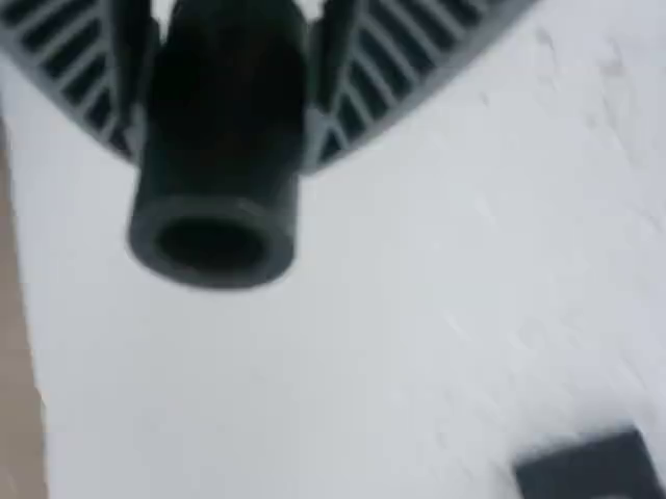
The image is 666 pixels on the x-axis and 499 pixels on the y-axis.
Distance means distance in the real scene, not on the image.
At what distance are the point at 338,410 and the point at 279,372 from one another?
1.44 inches

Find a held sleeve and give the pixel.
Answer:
(213, 177)

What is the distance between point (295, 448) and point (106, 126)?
185 mm

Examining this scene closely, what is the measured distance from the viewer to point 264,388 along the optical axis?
247 mm

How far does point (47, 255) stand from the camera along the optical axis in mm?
259

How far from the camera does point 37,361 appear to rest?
24.6 cm

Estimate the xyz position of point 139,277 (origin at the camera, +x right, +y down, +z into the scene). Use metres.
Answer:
(-0.102, 0.019, 0.260)

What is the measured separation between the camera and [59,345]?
248mm

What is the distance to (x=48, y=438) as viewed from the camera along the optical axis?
23.7 cm

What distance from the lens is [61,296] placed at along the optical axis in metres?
0.254

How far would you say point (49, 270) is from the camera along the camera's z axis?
0.845 ft

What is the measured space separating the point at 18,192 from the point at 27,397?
0.111 meters

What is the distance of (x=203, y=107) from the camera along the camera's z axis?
0.103 metres

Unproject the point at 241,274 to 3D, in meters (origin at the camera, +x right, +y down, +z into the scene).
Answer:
(-0.020, 0.008, 0.113)
